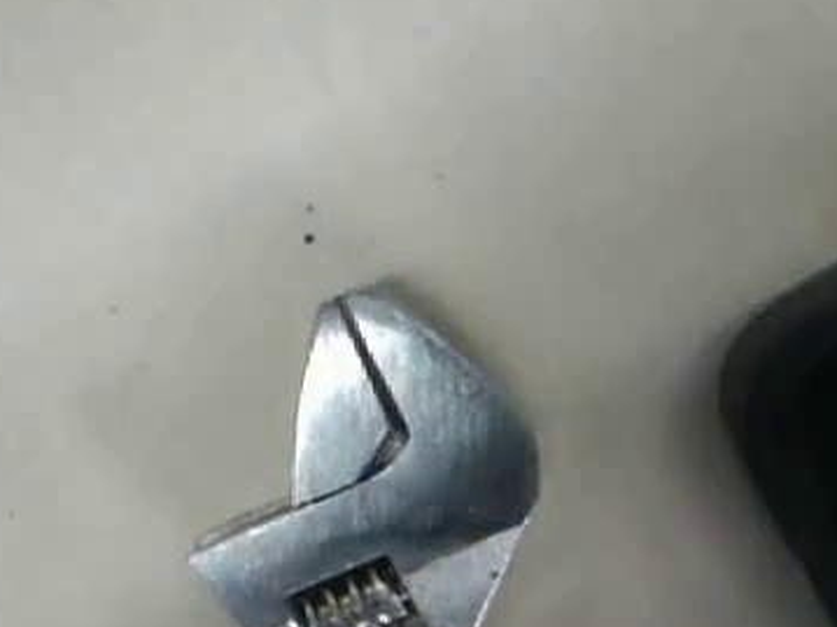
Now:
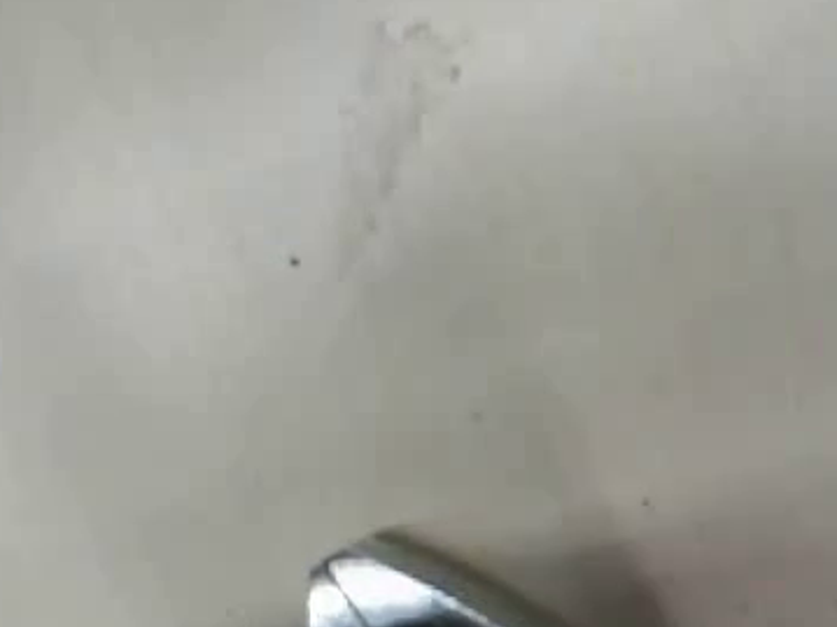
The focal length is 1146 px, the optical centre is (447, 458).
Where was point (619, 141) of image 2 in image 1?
[9, 45]
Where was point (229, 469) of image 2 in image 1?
out of view
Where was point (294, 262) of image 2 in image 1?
out of view
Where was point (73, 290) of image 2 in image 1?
out of view
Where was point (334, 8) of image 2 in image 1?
out of view
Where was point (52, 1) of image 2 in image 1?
out of view
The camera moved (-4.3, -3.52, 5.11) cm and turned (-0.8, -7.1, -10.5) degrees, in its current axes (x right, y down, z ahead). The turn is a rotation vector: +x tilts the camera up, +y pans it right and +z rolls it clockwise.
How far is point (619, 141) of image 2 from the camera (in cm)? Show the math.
In image 1: (9, 45)
Lens distortion: small
Corrected for the turn = (9, 45) rotated by (0.8, 7.1, 10.5) degrees = (243, -17)
Disparity in x = 243 - 619 = -376 px
Pixels from centre = 243 - 447 = -204 px
Depth = (focal length × move right - pixels from centre × move ahead) / disparity = (1146 × (-4.3) - (-204) × 5.11) / (-376) = (-4927.8 - (-1042.44)) / (-376) = -3885.36 / (-376) = 10.3 cm
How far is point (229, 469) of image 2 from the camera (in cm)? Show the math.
In image 1: out of view, so can't triangulate
Depth ≈ 11.8 cm
